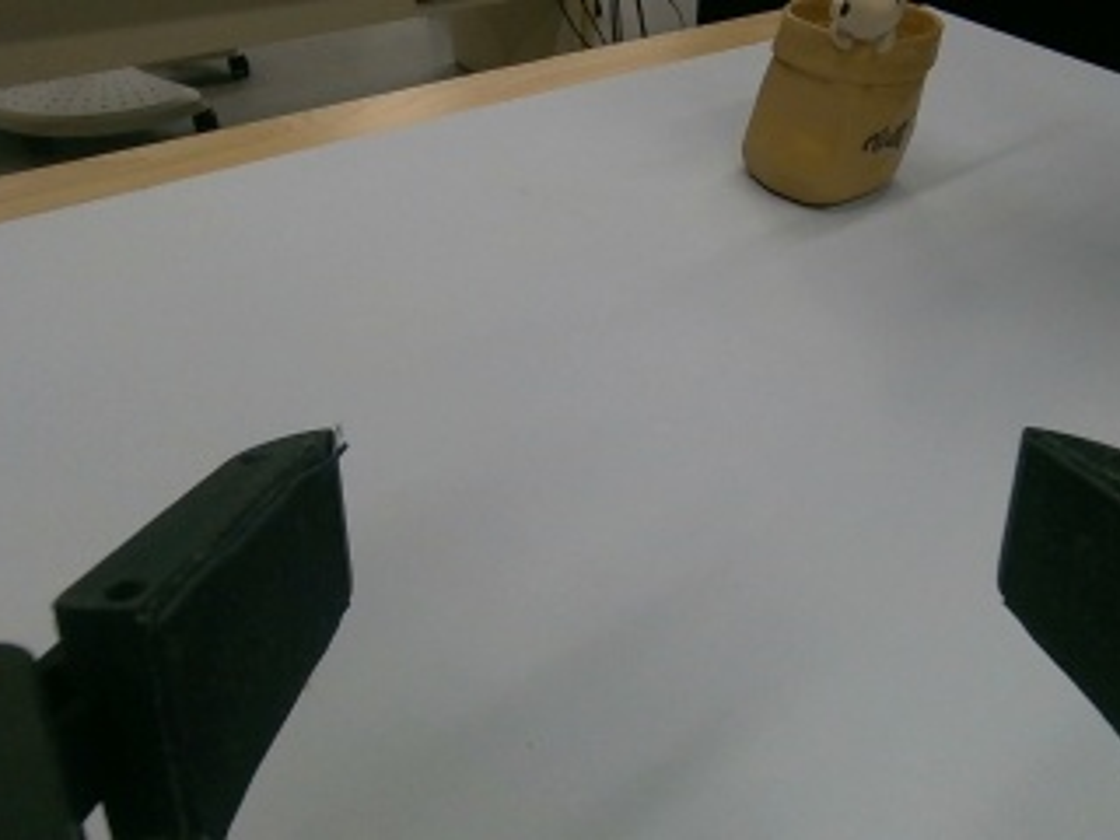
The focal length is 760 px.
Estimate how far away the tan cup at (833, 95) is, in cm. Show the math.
True size: about 7.3 cm
Opposite edges: (767, 75), (914, 121)
Size in the image = sqrt((914 - 767)^2 + (121 - 75)^2) = 154 px
Depth = focal length * true size / size in the image = 760 * 7.3 / 154 = 36.0 cm
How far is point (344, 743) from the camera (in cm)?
17.9
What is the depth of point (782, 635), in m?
0.205
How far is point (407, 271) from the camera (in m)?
0.321
